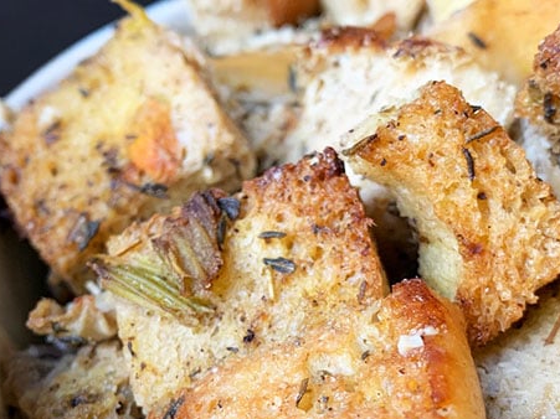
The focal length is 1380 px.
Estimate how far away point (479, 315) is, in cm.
14.2
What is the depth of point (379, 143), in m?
0.144
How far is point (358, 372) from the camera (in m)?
0.134
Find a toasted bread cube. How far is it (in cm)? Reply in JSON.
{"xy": [255, 277], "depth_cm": 15.1}
